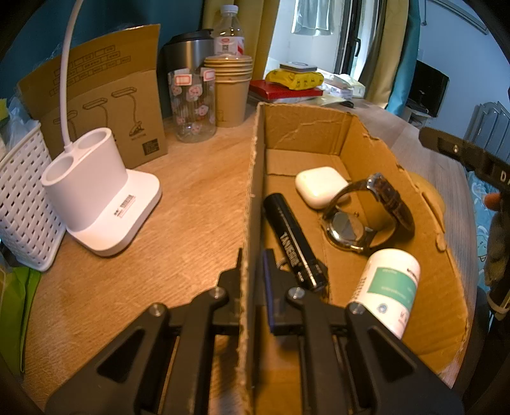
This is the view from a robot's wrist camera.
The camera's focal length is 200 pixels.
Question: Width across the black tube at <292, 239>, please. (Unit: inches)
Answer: 0.7 in

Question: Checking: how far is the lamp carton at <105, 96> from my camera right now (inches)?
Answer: 5.4 in

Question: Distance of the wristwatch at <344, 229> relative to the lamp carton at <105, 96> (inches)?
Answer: 10.7 in

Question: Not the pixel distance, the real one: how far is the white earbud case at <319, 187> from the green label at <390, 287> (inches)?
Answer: 4.4 in

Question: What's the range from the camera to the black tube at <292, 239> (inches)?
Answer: 5.3 in

